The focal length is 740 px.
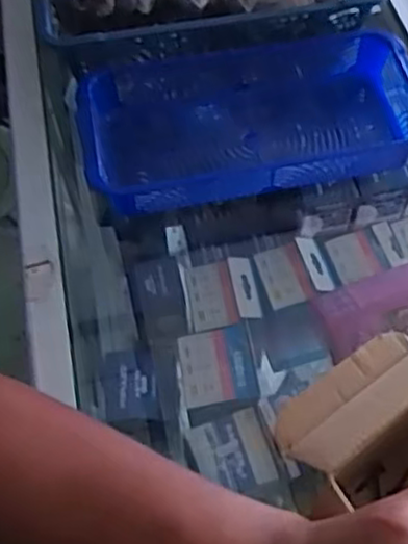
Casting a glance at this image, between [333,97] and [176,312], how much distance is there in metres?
0.26

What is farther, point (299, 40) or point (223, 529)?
point (299, 40)

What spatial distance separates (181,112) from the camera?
64.1cm

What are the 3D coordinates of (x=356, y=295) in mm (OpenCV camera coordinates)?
(131, 19, 637)

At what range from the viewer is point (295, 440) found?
0.48 metres

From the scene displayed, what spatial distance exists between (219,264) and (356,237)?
0.436 feet

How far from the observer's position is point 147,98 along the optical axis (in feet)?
2.04

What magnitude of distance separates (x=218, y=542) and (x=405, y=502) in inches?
3.99

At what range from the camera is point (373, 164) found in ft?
1.86

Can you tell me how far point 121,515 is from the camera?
396 millimetres

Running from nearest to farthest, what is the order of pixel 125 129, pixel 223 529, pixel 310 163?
1. pixel 223 529
2. pixel 310 163
3. pixel 125 129

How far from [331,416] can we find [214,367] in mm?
177

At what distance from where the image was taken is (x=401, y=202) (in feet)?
2.22

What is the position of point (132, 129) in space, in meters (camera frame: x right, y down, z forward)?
(-0.063, -0.125, 0.644)

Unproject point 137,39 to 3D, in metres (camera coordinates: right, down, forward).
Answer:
(-0.053, -0.185, 0.572)

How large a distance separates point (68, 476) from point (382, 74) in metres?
0.40

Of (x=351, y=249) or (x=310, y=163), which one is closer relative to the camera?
(x=310, y=163)

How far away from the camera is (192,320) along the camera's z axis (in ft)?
2.21

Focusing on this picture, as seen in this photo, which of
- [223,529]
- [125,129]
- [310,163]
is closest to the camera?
[223,529]

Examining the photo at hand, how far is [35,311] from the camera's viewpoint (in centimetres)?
53.7

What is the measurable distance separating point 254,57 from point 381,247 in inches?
8.68

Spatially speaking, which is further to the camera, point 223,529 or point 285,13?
point 285,13

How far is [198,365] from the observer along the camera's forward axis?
0.65 m
